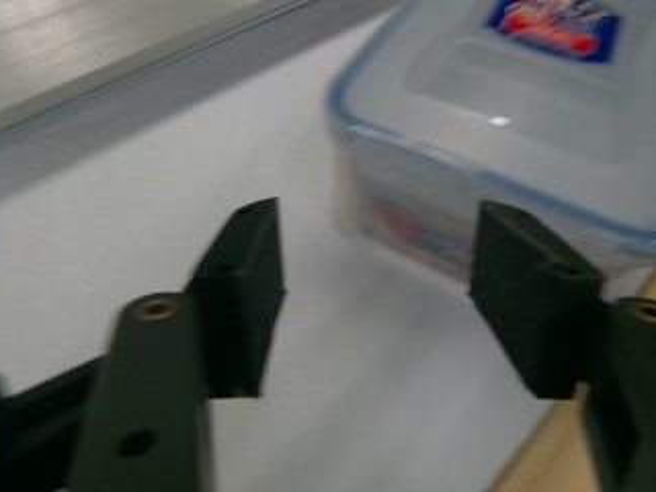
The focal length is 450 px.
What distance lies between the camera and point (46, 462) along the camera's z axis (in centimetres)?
6.4

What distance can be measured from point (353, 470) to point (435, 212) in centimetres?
9.3

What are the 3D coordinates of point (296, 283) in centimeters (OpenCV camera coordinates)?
(-1.3, 1.6, 18.6)

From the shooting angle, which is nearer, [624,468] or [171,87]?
[624,468]

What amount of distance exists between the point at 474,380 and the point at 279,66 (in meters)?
0.209

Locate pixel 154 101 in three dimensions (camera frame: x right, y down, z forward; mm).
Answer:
(-96, -80, 249)

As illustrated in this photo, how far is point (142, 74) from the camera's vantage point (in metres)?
0.258

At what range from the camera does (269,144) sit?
0.232 m

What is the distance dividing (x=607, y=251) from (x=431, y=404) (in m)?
0.078

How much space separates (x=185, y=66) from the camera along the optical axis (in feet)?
0.875

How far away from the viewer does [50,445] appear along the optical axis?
0.210 feet

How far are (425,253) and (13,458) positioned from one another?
0.502 ft

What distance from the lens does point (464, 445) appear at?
0.495 feet

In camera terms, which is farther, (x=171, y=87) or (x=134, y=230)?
(x=171, y=87)

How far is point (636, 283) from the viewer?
0.641ft

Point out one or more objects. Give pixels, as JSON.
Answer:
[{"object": "container", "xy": [529, 113]}]

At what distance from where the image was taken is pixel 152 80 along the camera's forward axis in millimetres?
258

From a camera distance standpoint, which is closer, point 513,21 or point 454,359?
point 454,359
